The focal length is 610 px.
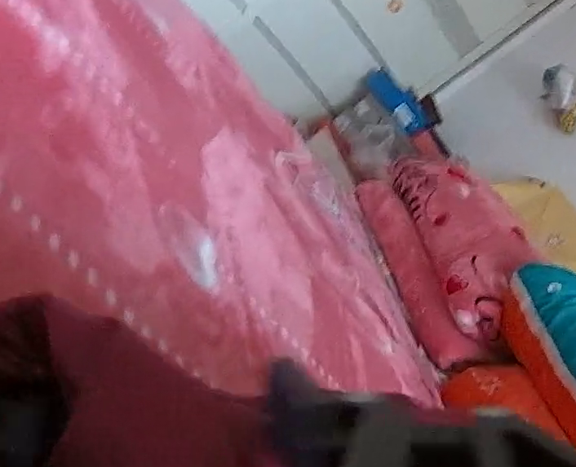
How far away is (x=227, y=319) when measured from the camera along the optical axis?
47.7 centimetres

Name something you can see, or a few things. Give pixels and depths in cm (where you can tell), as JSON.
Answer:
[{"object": "pink bed cover", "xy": [95, 115], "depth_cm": 46.6}, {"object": "dark maroon garment", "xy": [128, 392]}]

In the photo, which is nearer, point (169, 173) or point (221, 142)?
point (169, 173)

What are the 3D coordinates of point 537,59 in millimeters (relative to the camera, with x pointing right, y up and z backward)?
(946, 627, -2068)

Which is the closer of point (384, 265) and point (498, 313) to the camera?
point (498, 313)

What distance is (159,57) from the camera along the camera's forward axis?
719 millimetres

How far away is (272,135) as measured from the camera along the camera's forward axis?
3.446 feet

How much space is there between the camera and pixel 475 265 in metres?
1.150

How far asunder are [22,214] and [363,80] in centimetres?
200.4

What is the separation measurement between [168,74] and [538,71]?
5.718ft

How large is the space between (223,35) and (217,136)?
54.53 inches

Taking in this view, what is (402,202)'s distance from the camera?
141.0cm

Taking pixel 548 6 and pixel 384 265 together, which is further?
pixel 548 6

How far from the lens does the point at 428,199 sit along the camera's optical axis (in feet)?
4.408

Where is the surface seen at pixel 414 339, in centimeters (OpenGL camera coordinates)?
(24.8, -20.3, -115.7)

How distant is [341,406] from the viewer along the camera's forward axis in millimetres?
110

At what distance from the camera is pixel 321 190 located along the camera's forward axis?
1.189 metres

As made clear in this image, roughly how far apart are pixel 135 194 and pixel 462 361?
2.684ft
